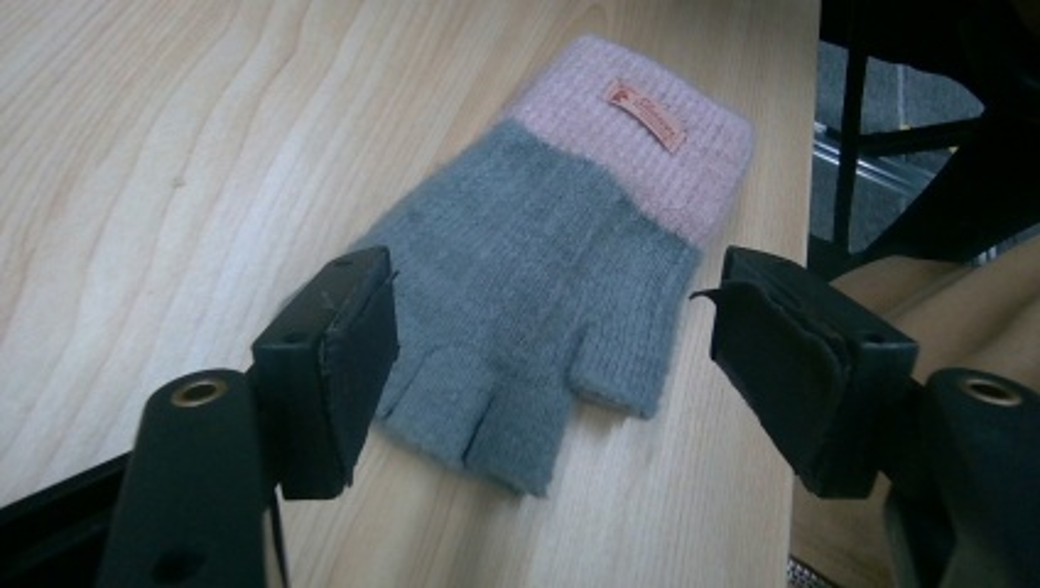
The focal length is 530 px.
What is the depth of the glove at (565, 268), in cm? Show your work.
Physical span ≈ 10.7 cm
Endpoints: (395, 205), (680, 311)
Span in pixels = √((680 − 395)² + (311 − 205)²) = 304 px
Distance = focal length × physical span ÷ span in pixels = 530 × 10.7 ÷ 304 = 18.7 cm
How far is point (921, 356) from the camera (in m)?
0.208
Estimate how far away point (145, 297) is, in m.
0.164
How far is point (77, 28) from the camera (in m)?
0.197
